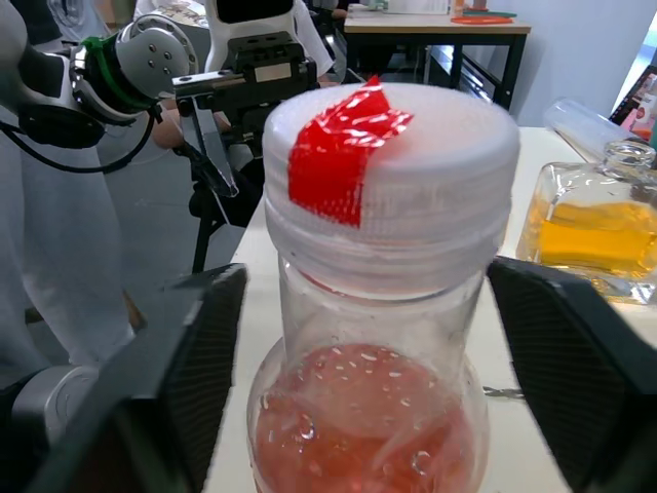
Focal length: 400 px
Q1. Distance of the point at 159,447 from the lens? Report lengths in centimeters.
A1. Roughly 6.2 cm.

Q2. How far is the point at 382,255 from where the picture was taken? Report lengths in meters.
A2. Roughly 0.062 m.

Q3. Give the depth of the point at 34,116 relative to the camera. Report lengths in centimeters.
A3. Roughly 31.0 cm.

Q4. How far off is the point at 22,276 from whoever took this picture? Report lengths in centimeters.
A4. Roughly 79.1 cm.

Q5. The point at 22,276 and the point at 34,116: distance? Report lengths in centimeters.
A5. Roughly 63.2 cm.

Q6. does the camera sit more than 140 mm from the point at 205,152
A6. Yep.

